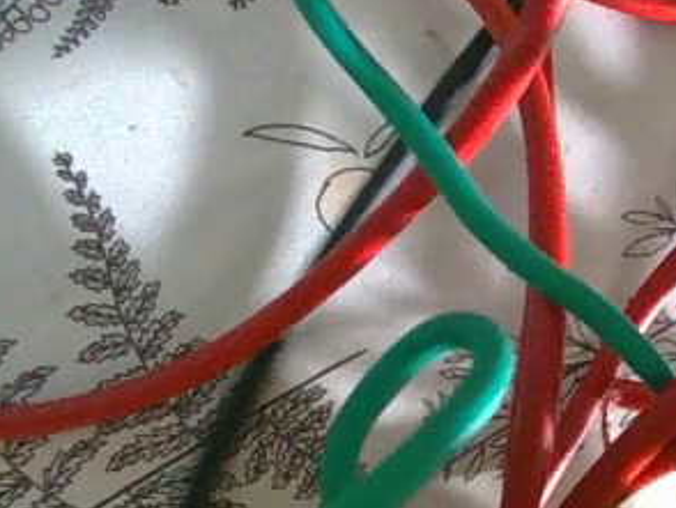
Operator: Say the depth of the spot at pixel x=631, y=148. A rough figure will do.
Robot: About 0.10 meters
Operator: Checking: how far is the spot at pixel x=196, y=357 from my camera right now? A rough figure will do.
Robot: About 0.09 meters
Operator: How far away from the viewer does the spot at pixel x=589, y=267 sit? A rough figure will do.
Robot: About 0.10 meters
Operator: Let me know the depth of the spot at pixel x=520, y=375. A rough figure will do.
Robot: About 0.09 meters
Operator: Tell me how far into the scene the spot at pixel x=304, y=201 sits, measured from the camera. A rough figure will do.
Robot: About 0.10 meters
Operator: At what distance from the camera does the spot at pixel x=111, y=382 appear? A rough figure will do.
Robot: About 0.10 meters
